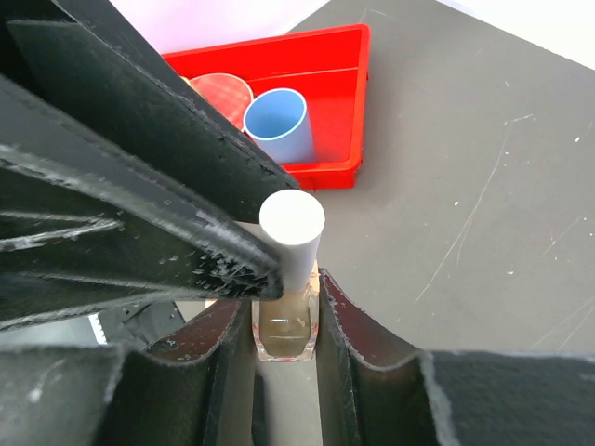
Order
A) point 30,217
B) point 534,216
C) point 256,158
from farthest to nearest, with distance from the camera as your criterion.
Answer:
point 534,216 > point 256,158 > point 30,217

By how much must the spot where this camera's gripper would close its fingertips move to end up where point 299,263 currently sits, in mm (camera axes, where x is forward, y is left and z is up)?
(-59, -4, 11)

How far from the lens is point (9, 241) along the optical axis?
0.231ft

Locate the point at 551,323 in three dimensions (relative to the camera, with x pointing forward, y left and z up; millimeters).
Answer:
(407, -287, -110)

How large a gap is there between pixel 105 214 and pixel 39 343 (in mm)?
666

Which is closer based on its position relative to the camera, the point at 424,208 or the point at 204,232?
the point at 204,232

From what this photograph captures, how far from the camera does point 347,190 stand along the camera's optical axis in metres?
0.55

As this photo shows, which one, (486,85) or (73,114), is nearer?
(73,114)

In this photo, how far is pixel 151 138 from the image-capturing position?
0.09m

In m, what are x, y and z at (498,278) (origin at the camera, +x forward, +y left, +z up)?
(0.443, -0.247, -0.064)

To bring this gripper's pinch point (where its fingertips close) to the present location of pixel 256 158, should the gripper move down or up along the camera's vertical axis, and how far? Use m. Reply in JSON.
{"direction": "up", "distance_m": 0.037}

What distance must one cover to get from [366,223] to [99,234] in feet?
1.55

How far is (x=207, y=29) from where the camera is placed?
751 mm

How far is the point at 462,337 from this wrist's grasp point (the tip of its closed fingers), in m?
0.36

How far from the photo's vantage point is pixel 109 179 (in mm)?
61

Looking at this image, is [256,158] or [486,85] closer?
[256,158]

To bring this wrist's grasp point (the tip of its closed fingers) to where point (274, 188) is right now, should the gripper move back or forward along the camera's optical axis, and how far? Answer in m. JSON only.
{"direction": "back", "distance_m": 0.054}

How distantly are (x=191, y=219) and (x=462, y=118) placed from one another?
58.6 cm

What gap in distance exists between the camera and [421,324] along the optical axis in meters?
0.44

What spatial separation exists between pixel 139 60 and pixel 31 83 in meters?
0.03

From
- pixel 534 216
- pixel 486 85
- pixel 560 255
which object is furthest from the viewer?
pixel 486 85

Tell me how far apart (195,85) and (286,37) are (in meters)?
0.21

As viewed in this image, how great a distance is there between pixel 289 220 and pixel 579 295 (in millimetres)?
469

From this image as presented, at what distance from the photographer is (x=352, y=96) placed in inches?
24.99

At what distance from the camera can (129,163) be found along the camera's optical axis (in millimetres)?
65

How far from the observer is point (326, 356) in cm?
9.3

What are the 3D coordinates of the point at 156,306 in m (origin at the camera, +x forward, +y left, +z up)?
(0.549, 0.213, -0.121)
